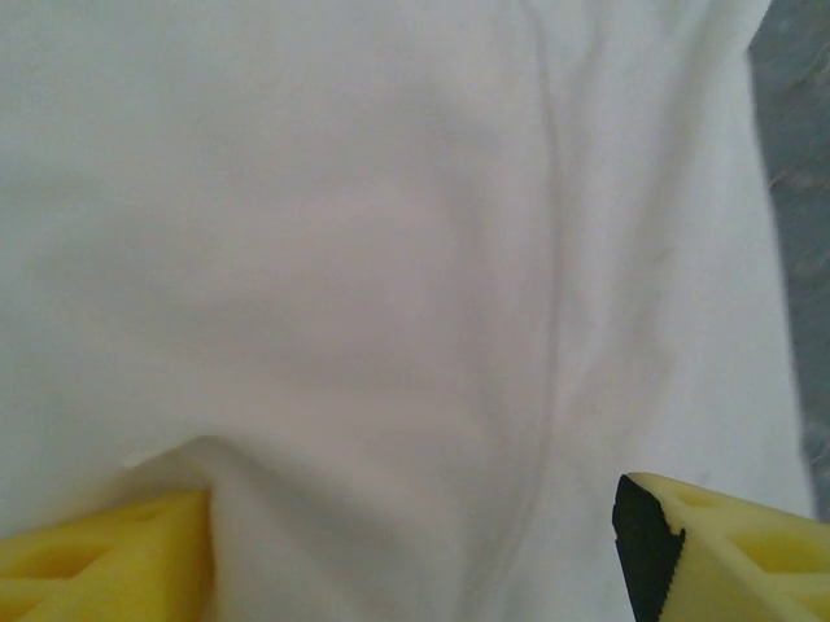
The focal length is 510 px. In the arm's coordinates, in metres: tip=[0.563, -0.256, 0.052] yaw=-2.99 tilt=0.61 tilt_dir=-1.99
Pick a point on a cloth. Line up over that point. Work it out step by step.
Cloth: at (393, 272)
Going straight down, the gripper lands at: (370, 462)
Error right in the picture ≈ 0.006 m
Error up in the picture ≈ 0.047 m
Picture right, in the arm's axes = (cos(yaw), sin(yaw)) = (cos(-2.99), sin(-2.99)) = (-0.989, -0.151)
Picture up, in the arm's axes = (-sin(yaw), cos(yaw)) = (0.151, -0.989)
Move = error right * picture right + error up * picture up = 0.006 * (-0.989, -0.151) + 0.047 * (0.151, -0.989) = (0.001, -0.047) m
Goal = tip + move = (0.563, -0.256) + (0.001, -0.047) = (0.564, -0.303) m
Distance to move = sqrt(0.001^2 + (-0.047)^2) = 0.047 m
Lined up before the move (within 0.02 m)? 0.047 >= 0.02, so no
